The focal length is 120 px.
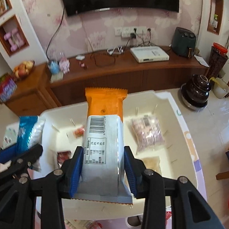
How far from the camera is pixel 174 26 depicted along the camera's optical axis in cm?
92.3

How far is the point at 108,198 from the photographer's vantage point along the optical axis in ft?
0.249

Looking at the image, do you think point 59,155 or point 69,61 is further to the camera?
point 69,61

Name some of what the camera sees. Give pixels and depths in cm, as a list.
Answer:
- wooden TV cabinet (122, 74): 96.1 cm
- blue packet (26, 133): 12.2 cm
- pink patterned packet (147, 133): 25.8 cm
- pale packet (151, 161): 23.7 cm
- dark jar (196, 91): 92.8 cm

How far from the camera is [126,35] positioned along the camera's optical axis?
3.268 feet

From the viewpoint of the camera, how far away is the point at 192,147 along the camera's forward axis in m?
0.265

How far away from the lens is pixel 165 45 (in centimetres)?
113.1

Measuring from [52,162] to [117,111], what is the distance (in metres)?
0.238

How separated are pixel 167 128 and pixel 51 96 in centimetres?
102.8

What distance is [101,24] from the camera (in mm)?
874

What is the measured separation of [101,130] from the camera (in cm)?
10.3

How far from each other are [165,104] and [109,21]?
1.034m

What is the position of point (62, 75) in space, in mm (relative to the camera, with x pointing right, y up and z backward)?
(-450, 350, -943)

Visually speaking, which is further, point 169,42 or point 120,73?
point 169,42

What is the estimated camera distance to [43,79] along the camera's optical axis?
2.813 ft

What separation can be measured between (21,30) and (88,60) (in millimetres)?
731

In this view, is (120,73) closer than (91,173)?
No

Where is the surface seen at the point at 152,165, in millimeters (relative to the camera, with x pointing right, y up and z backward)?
(84, -107, -230)
